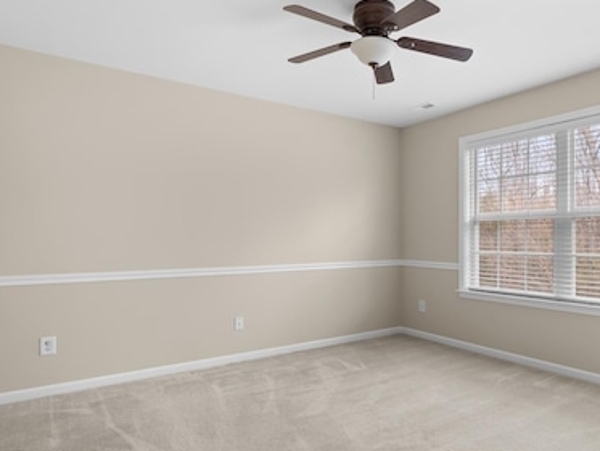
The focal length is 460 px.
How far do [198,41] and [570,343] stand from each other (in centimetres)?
359

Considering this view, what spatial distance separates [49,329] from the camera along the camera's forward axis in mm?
3647

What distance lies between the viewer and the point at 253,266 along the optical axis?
14.6 ft

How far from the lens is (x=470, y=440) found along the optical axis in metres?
2.43

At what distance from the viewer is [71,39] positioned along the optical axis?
3.42 m

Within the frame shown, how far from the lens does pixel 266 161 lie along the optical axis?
4.56 meters

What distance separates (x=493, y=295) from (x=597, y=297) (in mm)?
998

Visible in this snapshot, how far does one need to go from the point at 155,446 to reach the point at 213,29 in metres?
2.50

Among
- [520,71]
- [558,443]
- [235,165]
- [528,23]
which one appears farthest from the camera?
[235,165]

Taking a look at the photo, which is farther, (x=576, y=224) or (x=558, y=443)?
(x=576, y=224)

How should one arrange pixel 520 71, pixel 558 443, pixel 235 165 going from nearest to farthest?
pixel 558 443, pixel 520 71, pixel 235 165

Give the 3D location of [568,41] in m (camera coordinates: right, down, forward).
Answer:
(1.79, -1.23, 2.89)

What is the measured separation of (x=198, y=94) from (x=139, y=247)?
4.57 ft

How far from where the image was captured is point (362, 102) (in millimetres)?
4488

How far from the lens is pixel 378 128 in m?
5.27

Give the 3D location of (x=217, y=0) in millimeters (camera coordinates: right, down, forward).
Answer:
(-424, -1233, 2748)

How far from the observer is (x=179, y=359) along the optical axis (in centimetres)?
407

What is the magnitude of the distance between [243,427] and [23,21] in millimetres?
2794

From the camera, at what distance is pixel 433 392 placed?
326cm

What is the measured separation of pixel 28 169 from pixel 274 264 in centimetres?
203

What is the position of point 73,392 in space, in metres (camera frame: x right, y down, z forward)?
(-1.63, 1.24, 3.67)

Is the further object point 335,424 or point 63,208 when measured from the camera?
point 63,208

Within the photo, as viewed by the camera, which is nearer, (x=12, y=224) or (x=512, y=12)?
(x=512, y=12)
